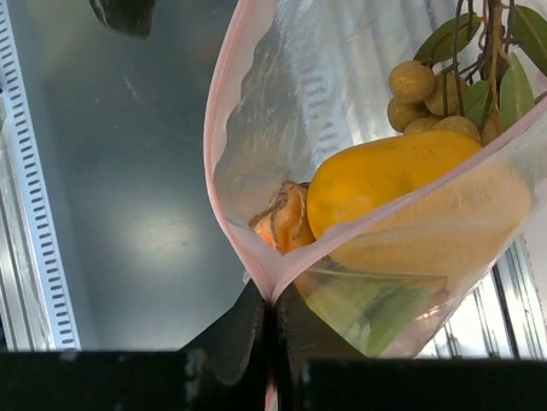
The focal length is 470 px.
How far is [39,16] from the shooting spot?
0.57m

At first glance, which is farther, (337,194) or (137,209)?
(137,209)

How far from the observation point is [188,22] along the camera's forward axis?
50.7 cm

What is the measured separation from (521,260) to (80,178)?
0.48 metres

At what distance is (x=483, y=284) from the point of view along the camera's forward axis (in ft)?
1.34

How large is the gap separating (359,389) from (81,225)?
58.9cm

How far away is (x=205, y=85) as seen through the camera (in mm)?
501

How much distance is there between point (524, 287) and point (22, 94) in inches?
22.74

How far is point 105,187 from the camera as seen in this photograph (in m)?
0.56

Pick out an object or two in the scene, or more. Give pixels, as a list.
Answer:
- zip strip (222, 100)

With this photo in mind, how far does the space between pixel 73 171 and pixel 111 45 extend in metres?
0.15

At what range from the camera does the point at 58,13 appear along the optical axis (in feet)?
1.85

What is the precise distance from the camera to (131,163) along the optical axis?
540mm

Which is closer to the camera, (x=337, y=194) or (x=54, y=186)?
(x=337, y=194)

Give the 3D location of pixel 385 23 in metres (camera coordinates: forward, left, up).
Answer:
(0.430, -0.101, 0.164)

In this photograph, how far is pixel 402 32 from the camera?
0.42m

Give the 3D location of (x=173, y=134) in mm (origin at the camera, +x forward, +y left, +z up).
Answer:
(517, 109, 77)
